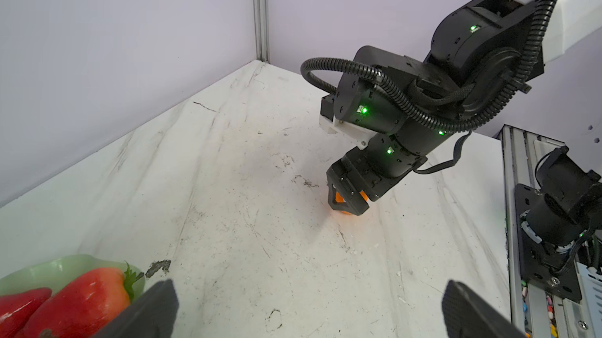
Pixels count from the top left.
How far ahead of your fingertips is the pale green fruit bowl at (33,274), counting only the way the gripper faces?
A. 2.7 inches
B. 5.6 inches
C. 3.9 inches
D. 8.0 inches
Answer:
B.
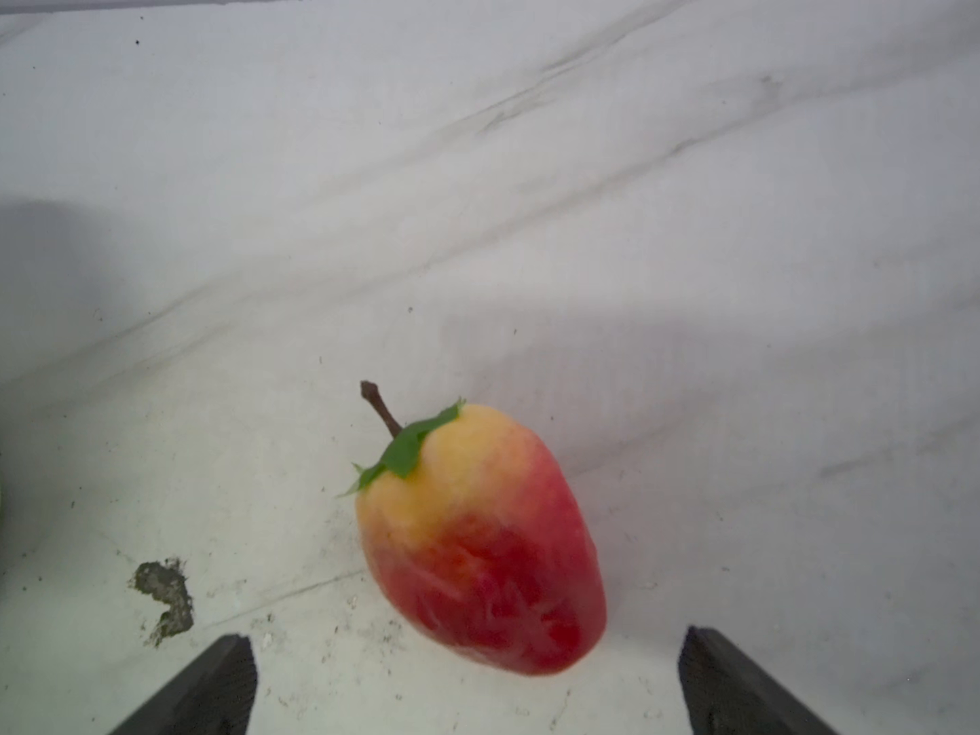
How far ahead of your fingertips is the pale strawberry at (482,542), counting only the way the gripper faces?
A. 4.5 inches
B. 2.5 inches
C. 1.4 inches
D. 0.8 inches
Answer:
D.
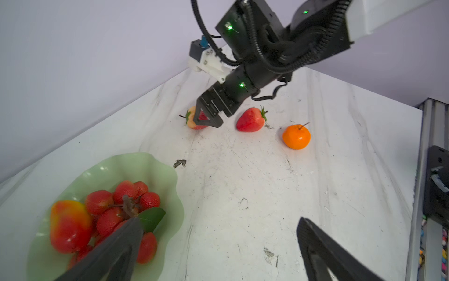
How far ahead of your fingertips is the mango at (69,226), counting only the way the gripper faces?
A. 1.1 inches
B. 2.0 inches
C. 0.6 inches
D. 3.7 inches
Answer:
D.
